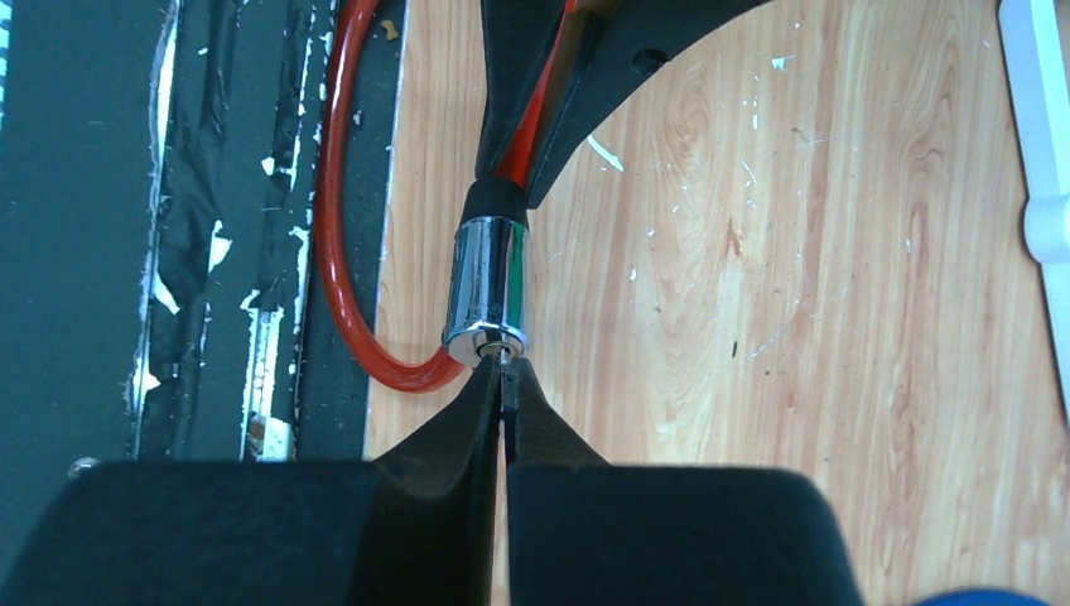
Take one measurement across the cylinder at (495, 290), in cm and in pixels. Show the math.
True span ≈ 2.1 cm
Endpoints: (451, 292), (525, 290)
Apparent span = √((525 - 451)² + (292 - 290)²) = 74 px
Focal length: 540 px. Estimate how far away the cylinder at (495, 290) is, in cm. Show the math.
Depth = focal length × true span / apparent span = 540 × 2.1 / 74 = 15.3 cm
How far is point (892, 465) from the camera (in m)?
0.378
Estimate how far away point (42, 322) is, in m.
0.216
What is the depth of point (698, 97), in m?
0.315
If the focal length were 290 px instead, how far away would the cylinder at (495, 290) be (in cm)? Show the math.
Depth = focal length × true span / apparent span = 290 × 2.1 / 74 = 8.2 cm
